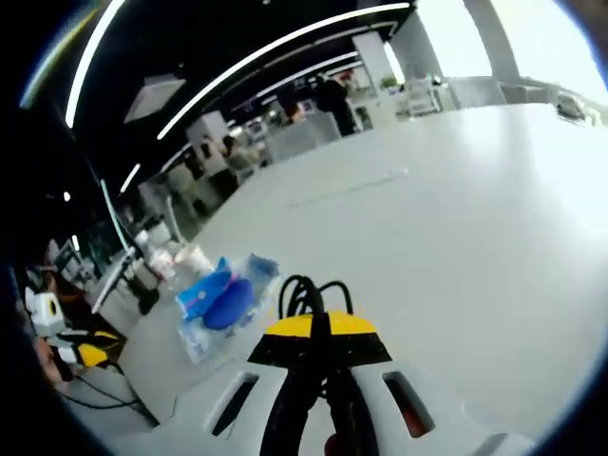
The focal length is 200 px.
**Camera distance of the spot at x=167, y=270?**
0.34 m or so.

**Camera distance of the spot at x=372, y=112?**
2.57 m or so.

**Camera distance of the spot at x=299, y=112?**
2.27 m or so.

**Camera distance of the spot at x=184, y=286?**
0.37 m or so.

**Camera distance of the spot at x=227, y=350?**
0.22 m or so.

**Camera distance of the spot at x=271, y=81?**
3.59 m or so.

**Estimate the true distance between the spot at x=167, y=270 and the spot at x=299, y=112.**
2.45 m or so.

